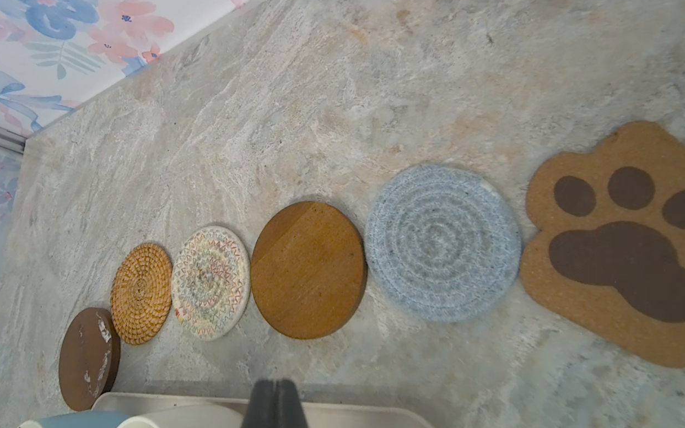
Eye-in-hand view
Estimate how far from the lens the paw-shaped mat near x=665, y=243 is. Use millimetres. 240 mm
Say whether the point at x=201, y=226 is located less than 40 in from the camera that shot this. yes
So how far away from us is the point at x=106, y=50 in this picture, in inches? 20 in
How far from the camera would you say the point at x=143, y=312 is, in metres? 0.39 m
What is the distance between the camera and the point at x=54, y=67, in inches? 20 in
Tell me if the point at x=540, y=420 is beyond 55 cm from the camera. no
